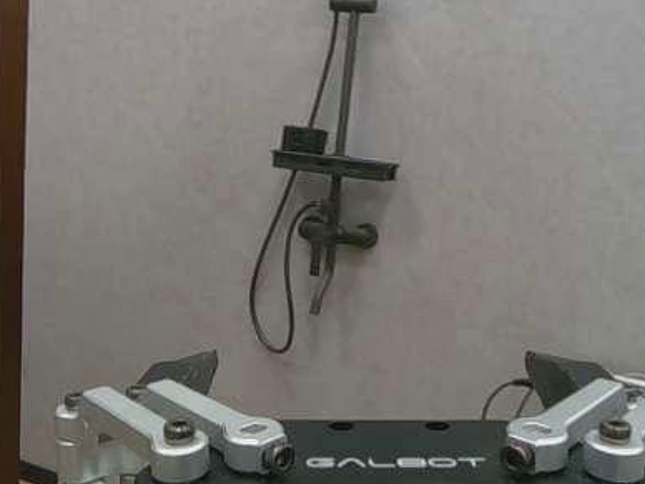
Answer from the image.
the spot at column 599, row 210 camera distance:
1.3 m
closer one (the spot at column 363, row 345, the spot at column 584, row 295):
the spot at column 584, row 295
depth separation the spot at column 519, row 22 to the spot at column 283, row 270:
0.3 m
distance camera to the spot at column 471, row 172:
1.4 m
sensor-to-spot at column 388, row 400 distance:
1.6 m
